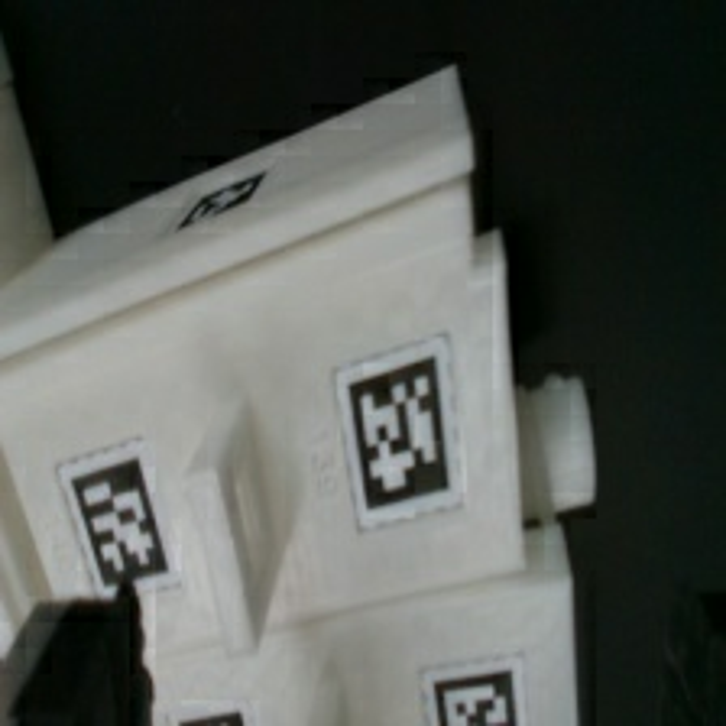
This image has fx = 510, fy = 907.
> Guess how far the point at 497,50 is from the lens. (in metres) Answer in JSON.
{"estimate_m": 0.143}
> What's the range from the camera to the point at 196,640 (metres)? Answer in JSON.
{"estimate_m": 0.145}
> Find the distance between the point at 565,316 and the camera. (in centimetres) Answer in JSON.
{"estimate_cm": 16.0}
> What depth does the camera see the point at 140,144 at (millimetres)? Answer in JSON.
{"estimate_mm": 158}
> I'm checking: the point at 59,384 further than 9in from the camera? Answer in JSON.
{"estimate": false}
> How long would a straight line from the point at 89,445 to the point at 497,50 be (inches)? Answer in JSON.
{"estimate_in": 4.9}
